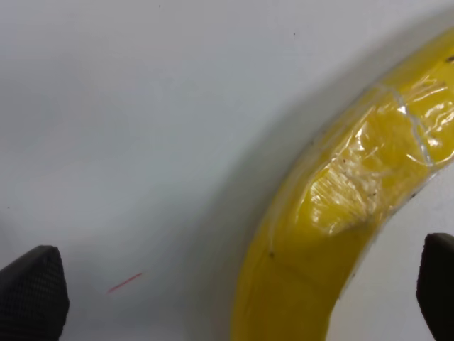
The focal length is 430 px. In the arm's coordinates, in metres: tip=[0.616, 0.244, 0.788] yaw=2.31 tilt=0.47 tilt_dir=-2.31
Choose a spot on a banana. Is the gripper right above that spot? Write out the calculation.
Banana: at (386, 145)
Spot straight below the gripper: (243, 260)
Error right in the image ≈ 0.044 m
Error up in the image ≈ 0.034 m
Image right, in the arm's axes = (cos(yaw), sin(yaw)) = (cos(2.31), sin(2.31)) = (-0.674, 0.739)
Image up, in the arm's axes = (-sin(yaw), cos(yaw)) = (-0.739, -0.674)
Move = error right × image right + error up × image up = 0.044 × (-0.674, 0.739) + 0.034 × (-0.739, -0.674) = (-0.055, 0.010) m
Target = tip + move = (0.616, 0.244) + (-0.055, 0.010) = (0.561, 0.254) m
Length of the move = √((-0.055)² + 0.010²) = 0.056 m
Lined up (within 0.02 m)? 0.056 ≥ 0.02, so no
